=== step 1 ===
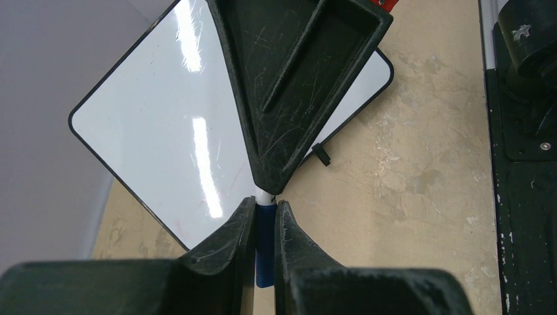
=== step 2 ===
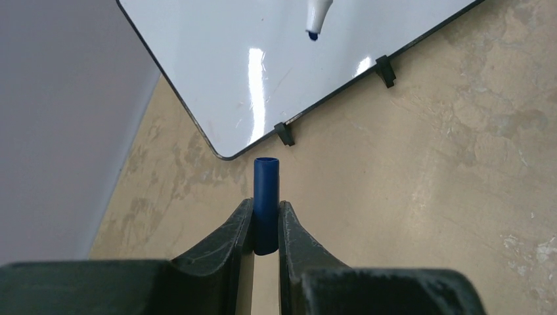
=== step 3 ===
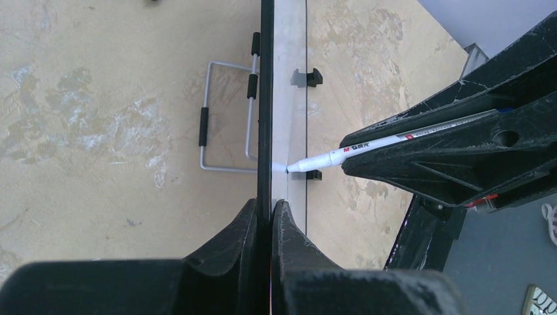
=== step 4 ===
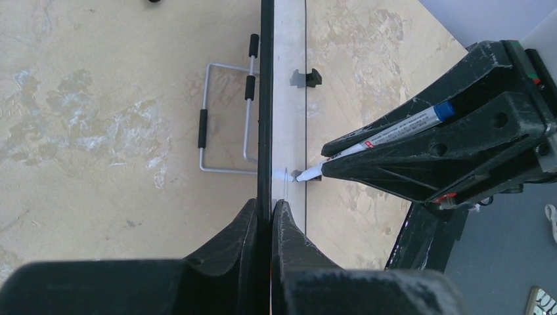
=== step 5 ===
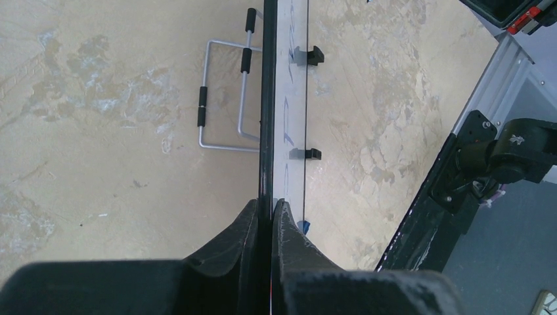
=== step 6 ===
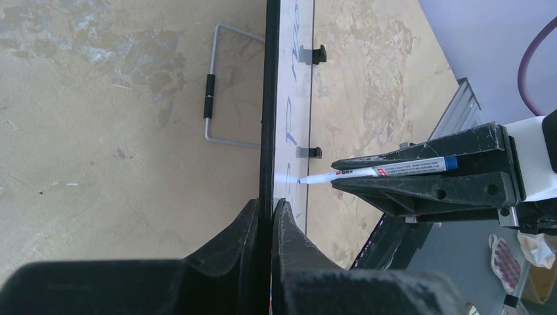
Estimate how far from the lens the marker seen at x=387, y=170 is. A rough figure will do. 22 cm.
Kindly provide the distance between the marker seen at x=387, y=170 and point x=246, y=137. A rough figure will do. 21 cm.
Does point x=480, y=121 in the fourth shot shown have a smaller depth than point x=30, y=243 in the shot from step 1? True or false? True.
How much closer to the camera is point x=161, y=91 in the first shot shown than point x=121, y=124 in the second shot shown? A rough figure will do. 19 cm.
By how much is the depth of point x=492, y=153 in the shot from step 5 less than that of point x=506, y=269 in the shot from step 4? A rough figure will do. 14 cm.
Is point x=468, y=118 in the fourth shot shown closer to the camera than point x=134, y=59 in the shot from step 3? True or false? True.
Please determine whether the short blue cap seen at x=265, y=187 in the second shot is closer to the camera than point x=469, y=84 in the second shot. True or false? True.
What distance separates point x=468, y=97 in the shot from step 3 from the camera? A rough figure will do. 15 cm.
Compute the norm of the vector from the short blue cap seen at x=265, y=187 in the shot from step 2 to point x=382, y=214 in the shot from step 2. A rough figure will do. 24 cm.
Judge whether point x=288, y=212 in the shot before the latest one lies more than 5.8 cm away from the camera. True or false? True.
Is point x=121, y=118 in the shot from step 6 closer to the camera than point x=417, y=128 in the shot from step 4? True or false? False.
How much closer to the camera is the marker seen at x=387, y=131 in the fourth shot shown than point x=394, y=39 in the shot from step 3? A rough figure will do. 35 cm.
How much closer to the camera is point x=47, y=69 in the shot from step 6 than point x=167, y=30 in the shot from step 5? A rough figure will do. 11 cm.
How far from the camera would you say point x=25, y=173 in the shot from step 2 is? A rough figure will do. 50 cm.
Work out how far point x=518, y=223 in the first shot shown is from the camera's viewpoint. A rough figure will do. 32 cm.
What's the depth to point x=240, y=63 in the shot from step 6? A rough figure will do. 38 cm.
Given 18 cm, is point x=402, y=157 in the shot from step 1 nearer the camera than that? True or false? False.
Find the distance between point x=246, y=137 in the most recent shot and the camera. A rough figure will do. 38 cm.
